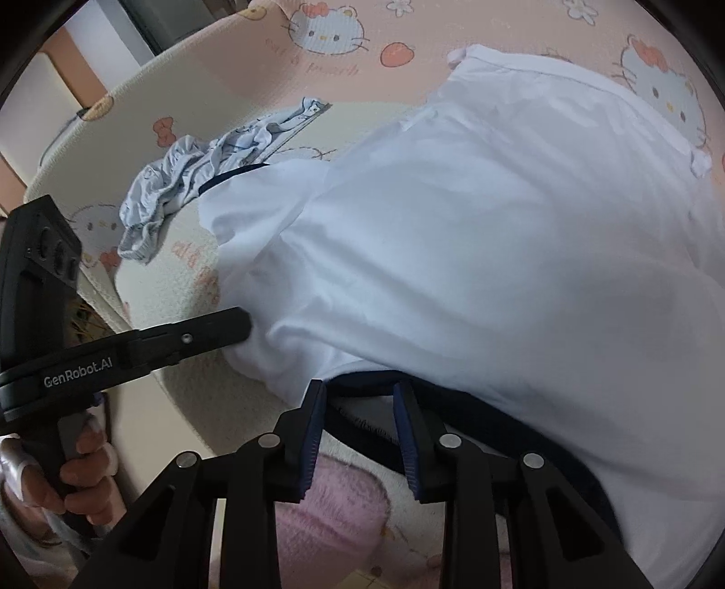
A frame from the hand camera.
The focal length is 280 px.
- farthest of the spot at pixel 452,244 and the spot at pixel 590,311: the spot at pixel 452,244
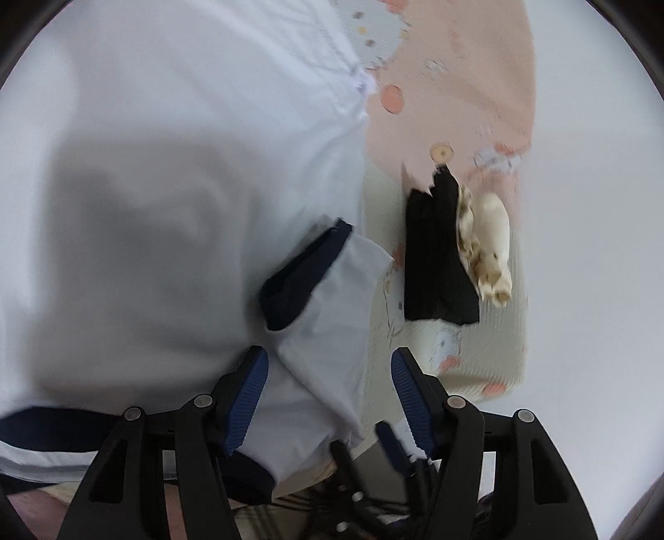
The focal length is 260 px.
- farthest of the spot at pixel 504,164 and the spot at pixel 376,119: the spot at pixel 504,164
